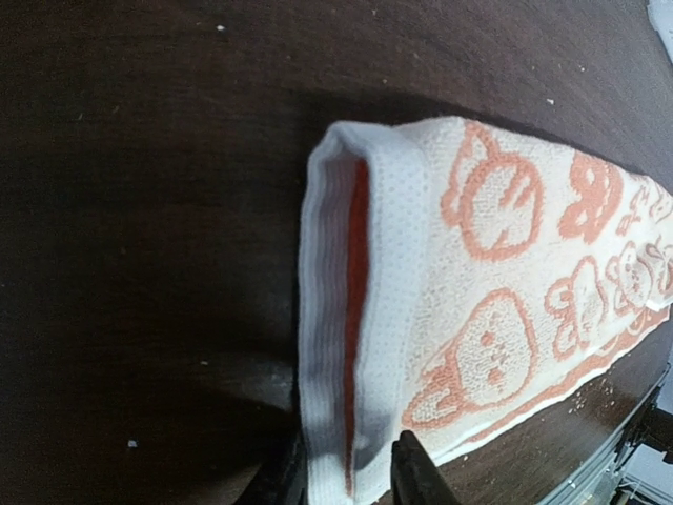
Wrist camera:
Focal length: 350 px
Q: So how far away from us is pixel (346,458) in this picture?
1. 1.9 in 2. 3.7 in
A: 2
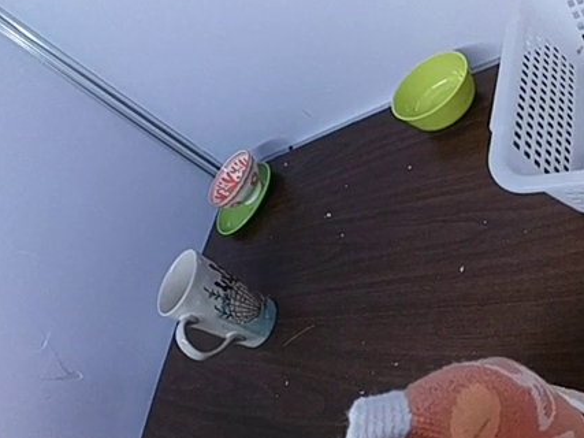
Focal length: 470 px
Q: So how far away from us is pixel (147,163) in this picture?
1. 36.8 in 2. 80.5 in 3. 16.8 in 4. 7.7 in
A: 1
